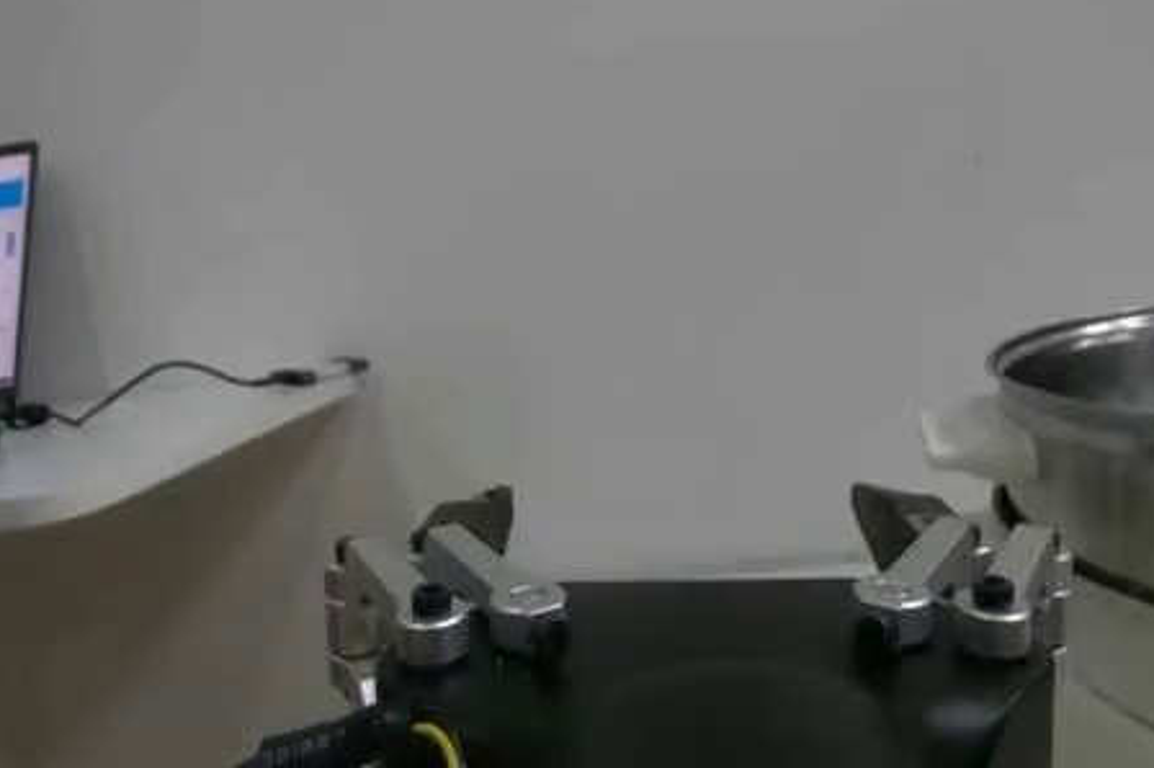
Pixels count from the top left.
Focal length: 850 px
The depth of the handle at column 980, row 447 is 37.6 centimeters.
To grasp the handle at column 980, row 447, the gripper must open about 4.1 centimeters.
